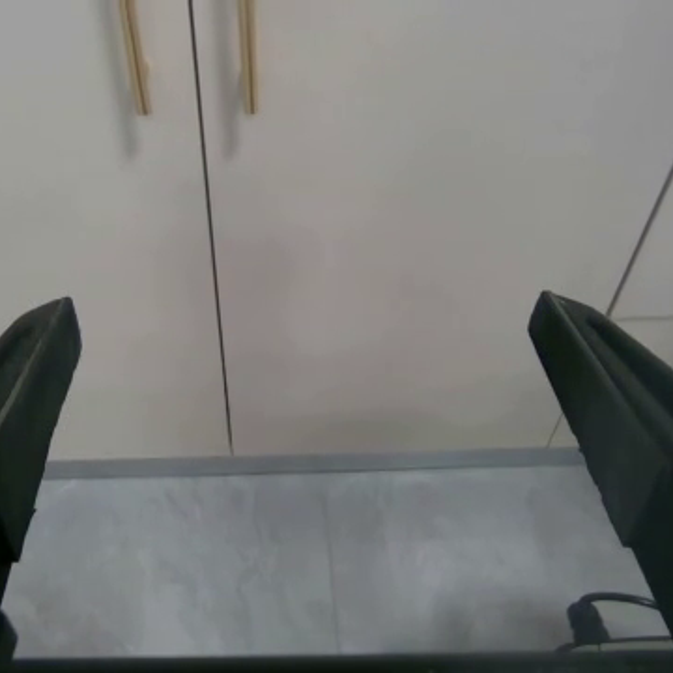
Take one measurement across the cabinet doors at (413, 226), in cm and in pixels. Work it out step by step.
True size ≈ 39.4 cm
Opposite edges: (215, 226), (642, 226)
Size in pixels = 642 - 215 = 427 px
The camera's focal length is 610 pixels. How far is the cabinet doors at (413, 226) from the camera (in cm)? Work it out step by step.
Distance = focal length × true size / size in pixels = 610 × 39.4 / 427 = 56.3 cm
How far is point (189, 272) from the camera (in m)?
0.581
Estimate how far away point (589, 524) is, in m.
0.803
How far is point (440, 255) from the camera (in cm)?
57.4
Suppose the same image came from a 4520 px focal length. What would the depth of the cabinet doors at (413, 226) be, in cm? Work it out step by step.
Distance = focal length × true size / size in pixels = 4520 × 39.4 / 427 = 417.1 cm
